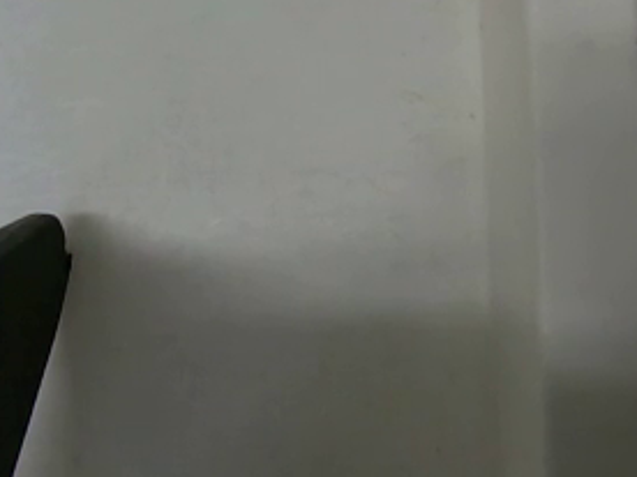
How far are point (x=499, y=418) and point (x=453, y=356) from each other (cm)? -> approx. 1.2 cm
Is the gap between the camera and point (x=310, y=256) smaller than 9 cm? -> no
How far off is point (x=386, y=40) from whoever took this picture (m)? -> approx. 0.148 m
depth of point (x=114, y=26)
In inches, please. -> approx. 6.0 in
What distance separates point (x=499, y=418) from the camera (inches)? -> approx. 5.7 in
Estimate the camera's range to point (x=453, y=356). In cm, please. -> approx. 14.6 cm
